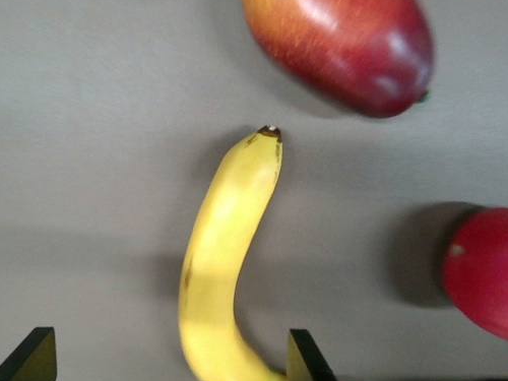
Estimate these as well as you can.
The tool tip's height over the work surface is 11.1 cm.
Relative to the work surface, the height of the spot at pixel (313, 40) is 4.9 cm.
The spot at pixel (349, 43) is 5.2 cm above the work surface.
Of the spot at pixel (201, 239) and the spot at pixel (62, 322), the spot at pixel (62, 322) is lower.
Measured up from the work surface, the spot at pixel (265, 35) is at 3.5 cm.
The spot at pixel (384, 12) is 5.3 cm above the work surface.
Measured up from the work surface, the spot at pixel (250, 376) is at 2.6 cm.
